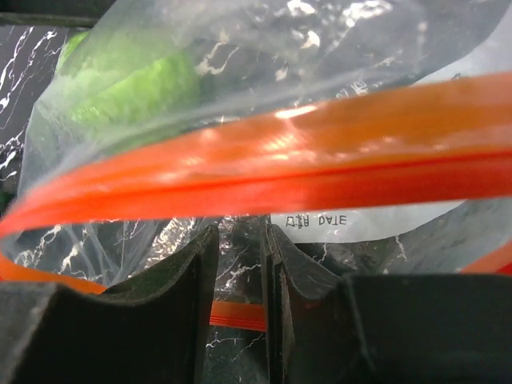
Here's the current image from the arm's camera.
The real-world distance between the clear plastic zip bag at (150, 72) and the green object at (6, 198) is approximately 9.0in.
